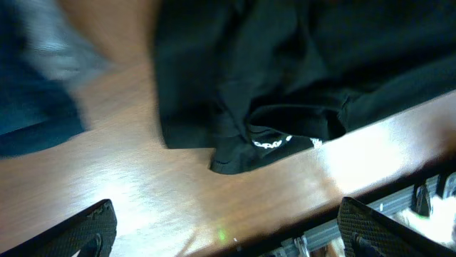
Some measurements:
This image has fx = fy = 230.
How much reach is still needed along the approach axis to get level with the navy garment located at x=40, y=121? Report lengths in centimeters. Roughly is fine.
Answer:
8 cm ahead.
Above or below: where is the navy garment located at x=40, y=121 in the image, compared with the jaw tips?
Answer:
The navy garment located at x=40, y=121 appears above the jaw tips in the image.
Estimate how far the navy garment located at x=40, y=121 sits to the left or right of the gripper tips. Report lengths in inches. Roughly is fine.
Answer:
For the navy garment located at x=40, y=121: 5 in left.
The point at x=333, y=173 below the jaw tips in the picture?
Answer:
No.
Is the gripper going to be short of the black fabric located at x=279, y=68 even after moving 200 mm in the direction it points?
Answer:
no
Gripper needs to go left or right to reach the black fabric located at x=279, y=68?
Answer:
Right for the black fabric located at x=279, y=68.
